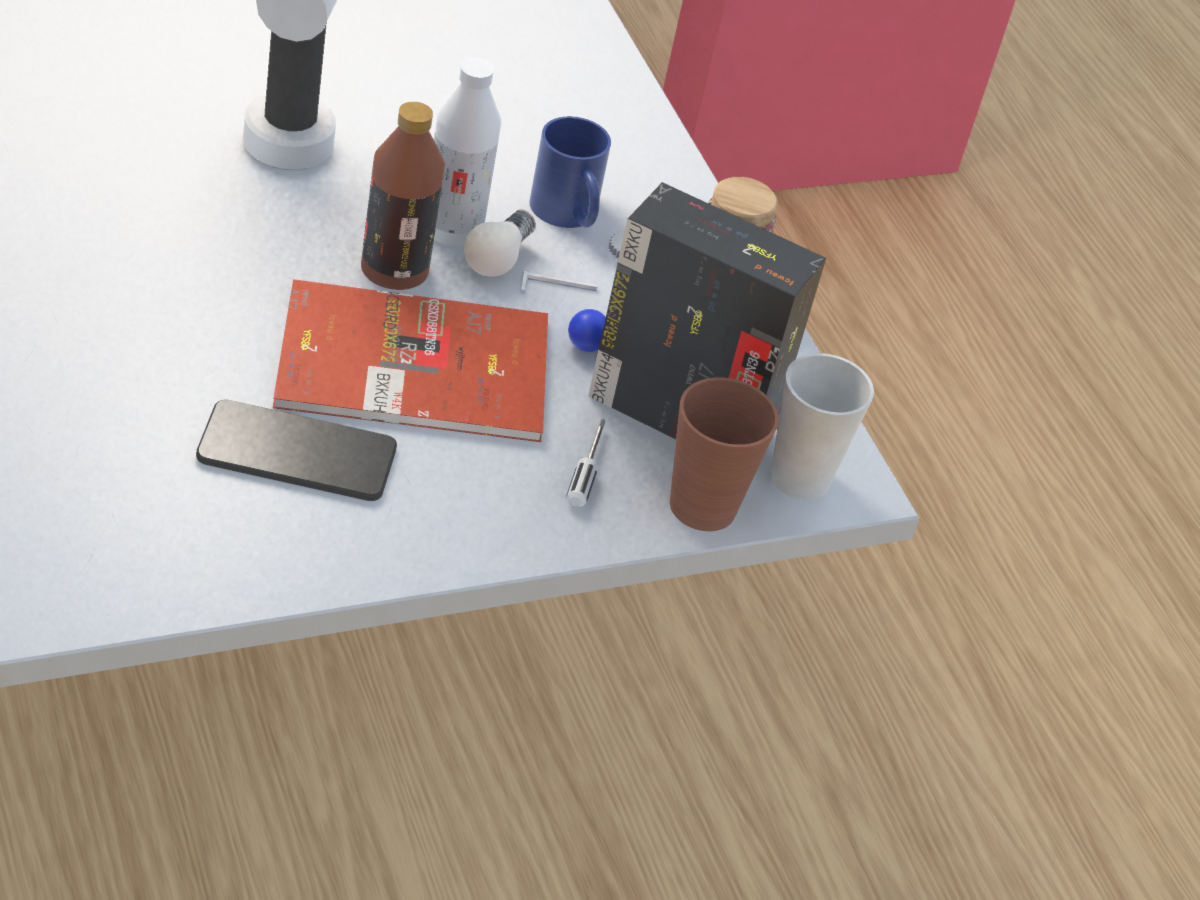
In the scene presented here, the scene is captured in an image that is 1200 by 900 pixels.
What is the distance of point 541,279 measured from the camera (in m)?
2.166

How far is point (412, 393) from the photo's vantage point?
6.611 feet

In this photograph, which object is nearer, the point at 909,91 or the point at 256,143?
the point at 256,143

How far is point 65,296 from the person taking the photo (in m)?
2.048

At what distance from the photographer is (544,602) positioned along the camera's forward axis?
287.9 centimetres

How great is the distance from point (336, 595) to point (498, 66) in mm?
758

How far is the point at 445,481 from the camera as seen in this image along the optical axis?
1.962 metres

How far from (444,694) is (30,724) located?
474 mm

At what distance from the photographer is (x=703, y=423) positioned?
1.966 meters

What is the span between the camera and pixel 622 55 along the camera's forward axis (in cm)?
245.5

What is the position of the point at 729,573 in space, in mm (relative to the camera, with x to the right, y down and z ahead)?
(164, 157, 2967)

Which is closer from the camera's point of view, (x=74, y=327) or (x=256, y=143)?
(x=74, y=327)

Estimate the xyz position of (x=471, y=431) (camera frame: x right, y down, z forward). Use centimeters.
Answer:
(-11.0, -1.6, 200.9)

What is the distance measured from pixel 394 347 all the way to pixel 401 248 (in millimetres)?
99

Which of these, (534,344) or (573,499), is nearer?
(573,499)

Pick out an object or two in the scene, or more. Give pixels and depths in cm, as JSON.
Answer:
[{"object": "mug", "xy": [570, 172], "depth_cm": 218.6}, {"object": "screwdriver", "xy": [584, 474], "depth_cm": 197.1}]

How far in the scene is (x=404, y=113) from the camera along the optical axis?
6.638 feet

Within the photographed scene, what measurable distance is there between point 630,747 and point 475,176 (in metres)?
0.865
